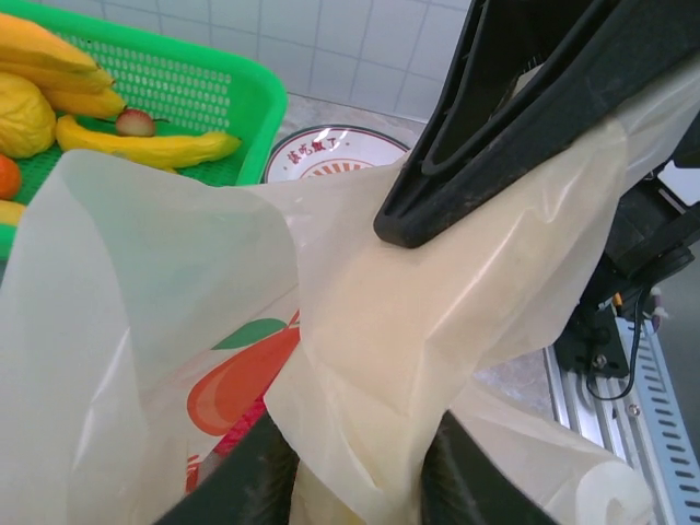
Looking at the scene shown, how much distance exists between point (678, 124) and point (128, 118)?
1.553 ft

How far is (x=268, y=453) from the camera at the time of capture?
0.07 meters

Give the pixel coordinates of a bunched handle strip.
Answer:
(372,362)

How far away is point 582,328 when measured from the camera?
0.42 metres

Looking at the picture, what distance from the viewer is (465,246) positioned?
0.08 meters

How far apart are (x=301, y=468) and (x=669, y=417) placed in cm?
45.5

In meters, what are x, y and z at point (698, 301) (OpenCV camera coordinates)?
(0.408, 0.043, 0.494)

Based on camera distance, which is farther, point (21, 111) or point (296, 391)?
point (21, 111)

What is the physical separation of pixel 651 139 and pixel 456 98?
3.6 cm

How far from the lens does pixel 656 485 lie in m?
0.36

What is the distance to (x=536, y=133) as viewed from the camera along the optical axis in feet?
0.21

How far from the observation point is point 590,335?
0.42 m

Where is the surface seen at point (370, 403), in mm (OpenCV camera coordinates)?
(4, 25, 79)

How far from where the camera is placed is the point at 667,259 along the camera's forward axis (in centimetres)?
34.2

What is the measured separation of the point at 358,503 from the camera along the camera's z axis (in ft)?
0.24

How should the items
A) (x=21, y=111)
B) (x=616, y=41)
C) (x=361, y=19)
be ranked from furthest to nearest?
(x=361, y=19) > (x=21, y=111) > (x=616, y=41)

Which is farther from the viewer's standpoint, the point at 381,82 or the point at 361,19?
the point at 381,82
